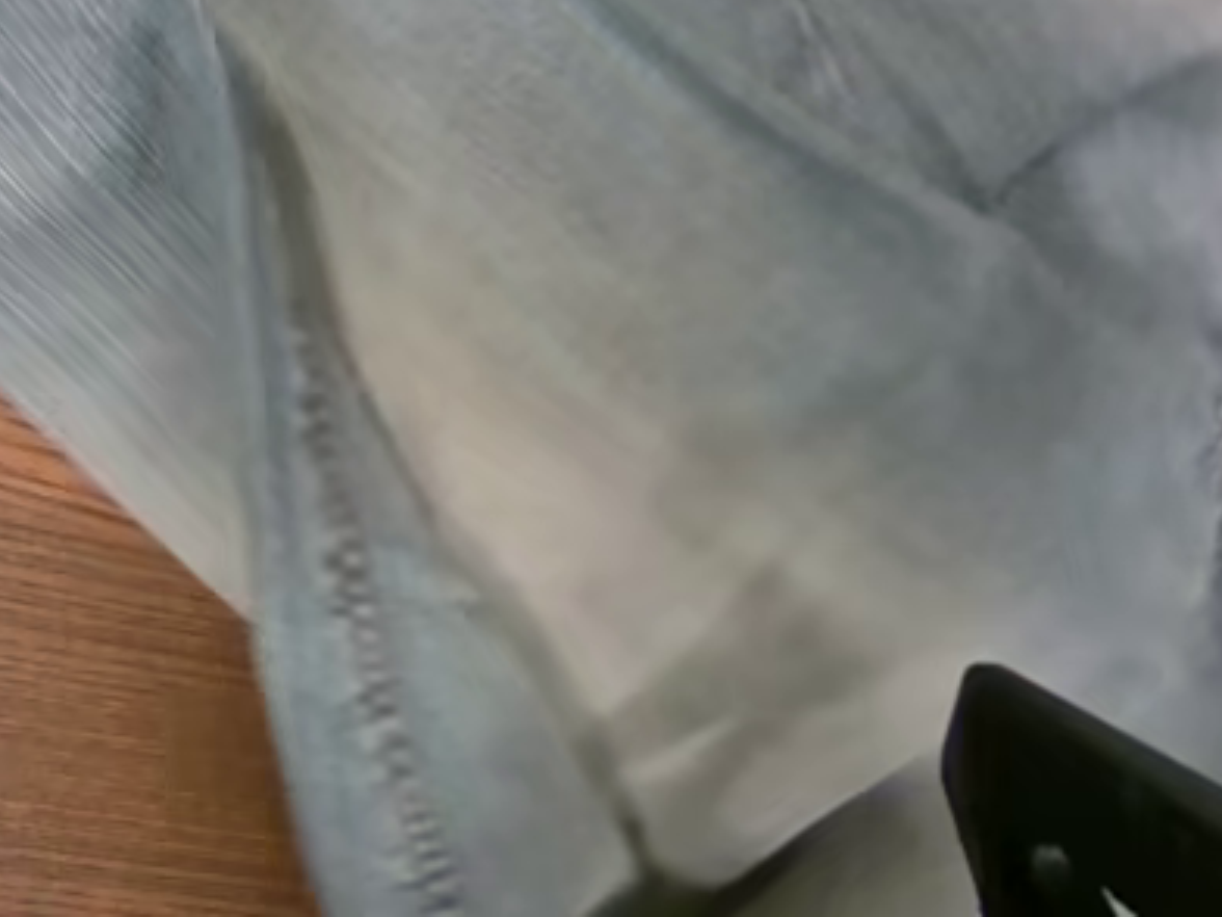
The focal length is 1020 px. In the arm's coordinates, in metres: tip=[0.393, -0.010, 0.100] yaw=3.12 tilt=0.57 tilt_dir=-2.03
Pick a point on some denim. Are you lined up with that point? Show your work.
Denim: at (731, 313)
Going straight down, the gripper lands at: (314, 558)
Gap right in the picture: about 0.094 m
Gap up in the picture: about 0.052 m
Picture right, in the arm's axes = (cos(yaw), sin(yaw)) = (cos(3.12), sin(3.12)) = (-1.000, 0.022)
Picture up, in the arm's axes = (-sin(yaw), cos(yaw)) = (-0.022, -1.000)
Move = gap right * picture right + gap up * picture up = 0.094 * (-1.000, 0.022) + 0.052 * (-0.022, -1.000) = (-0.095, -0.050) m
New position = tip + move = (0.393, -0.010) + (-0.095, -0.050) = (0.298, -0.060) m
Length of the move = sqrt((-0.095)^2 + (-0.050)^2) = 0.107 m
Lined up (within 0.02 m)? 0.107 >= 0.02, so no
